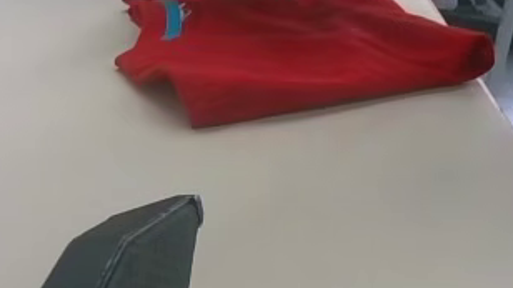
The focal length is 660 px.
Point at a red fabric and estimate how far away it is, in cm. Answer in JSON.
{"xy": [297, 37], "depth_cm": 42.4}
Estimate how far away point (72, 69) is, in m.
0.405
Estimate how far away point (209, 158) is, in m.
0.320
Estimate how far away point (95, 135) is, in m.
0.330
